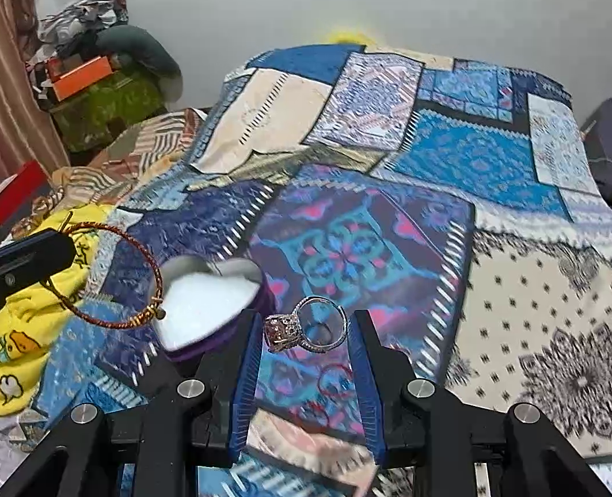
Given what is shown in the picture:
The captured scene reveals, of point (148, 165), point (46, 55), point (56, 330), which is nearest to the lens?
point (56, 330)

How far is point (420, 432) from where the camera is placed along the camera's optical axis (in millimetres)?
66

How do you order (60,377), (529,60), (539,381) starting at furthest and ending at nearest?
(529,60) → (60,377) → (539,381)

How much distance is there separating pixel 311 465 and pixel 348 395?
0.055 metres

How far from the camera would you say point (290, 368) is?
243mm

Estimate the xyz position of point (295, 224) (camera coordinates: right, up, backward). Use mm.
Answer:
(-10, 23, -333)

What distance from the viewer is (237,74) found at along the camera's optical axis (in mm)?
696

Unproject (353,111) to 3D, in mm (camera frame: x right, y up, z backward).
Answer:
(88, 249, -611)

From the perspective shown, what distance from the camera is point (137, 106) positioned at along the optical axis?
4.901ft

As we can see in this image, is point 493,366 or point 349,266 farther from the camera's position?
point 349,266

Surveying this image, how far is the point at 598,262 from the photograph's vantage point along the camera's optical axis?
0.238 m

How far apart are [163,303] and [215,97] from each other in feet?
5.289

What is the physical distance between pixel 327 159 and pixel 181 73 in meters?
1.514

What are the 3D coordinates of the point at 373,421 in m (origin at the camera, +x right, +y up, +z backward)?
(0.016, -0.040, -0.074)

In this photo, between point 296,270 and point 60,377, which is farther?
point 60,377

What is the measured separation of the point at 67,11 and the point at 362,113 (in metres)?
1.609

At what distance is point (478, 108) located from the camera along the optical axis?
1.876ft

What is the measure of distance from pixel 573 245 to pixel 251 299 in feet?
0.957

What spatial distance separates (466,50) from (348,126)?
3.209 ft

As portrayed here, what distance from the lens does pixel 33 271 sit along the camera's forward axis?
4.70 inches

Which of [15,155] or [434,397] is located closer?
[434,397]

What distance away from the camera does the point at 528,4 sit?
904mm

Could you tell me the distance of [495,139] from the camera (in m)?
0.532
